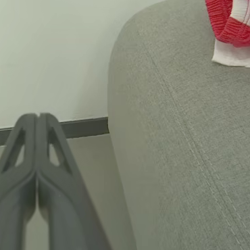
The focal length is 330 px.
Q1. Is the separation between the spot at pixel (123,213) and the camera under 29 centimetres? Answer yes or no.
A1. No.

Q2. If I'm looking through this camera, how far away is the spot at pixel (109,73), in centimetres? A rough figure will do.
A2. 60 centimetres from the camera.

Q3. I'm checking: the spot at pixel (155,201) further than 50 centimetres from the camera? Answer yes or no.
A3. No.

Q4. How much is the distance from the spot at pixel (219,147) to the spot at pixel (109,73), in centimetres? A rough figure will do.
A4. About 34 centimetres.

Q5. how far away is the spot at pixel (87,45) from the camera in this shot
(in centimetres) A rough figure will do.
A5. 64 centimetres from the camera.

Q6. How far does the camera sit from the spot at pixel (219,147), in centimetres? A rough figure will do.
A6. 30 centimetres or so.

